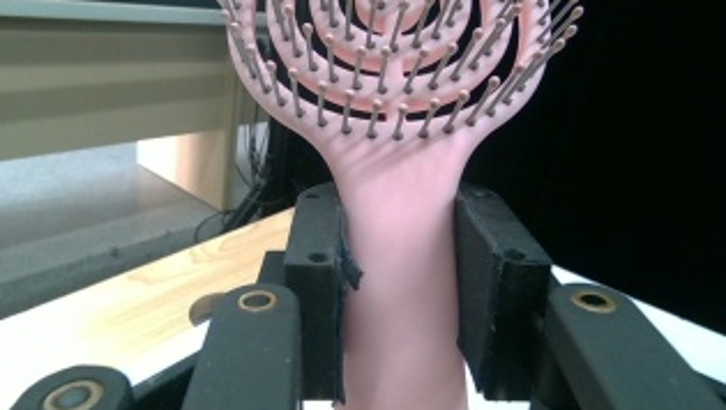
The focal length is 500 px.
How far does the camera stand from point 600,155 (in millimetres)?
596

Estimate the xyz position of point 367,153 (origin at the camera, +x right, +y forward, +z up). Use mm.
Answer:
(1, 93, 9)

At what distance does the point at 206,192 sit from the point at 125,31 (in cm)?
70.7

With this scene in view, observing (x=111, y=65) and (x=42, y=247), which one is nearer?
(x=111, y=65)

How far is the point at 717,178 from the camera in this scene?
523 millimetres

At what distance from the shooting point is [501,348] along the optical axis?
3.19 inches

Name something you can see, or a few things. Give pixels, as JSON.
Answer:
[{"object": "pink hairbrush", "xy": [397, 81]}]

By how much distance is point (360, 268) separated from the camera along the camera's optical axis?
0.095 m

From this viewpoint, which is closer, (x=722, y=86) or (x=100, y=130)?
(x=722, y=86)

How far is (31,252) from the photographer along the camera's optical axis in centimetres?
145.5

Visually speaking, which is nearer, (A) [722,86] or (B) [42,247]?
(A) [722,86]

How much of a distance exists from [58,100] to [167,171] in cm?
79.3

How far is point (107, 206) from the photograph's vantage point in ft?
5.813

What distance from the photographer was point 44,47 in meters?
1.191

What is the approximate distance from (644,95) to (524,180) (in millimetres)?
172

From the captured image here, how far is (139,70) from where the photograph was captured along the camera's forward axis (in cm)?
140.0

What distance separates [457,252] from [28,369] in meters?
0.284

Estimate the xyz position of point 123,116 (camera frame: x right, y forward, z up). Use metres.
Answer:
(-0.687, 1.408, 0.254)
